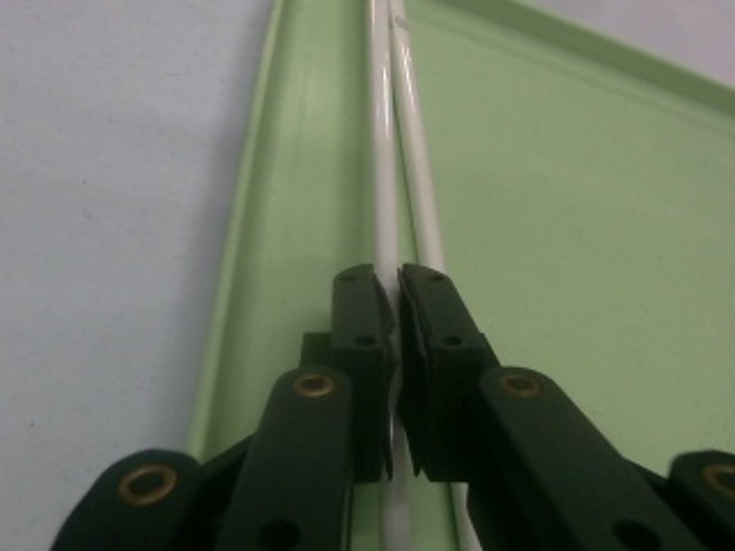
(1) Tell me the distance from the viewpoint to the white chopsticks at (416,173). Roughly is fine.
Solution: 15 centimetres.
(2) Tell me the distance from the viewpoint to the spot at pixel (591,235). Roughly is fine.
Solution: 17 centimetres.
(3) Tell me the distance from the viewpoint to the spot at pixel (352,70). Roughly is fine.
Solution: 16 centimetres.
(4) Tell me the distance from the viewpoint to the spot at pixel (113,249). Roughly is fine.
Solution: 11 centimetres.
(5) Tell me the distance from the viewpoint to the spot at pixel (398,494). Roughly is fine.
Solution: 9 centimetres.
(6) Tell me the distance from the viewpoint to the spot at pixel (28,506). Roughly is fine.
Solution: 8 centimetres.
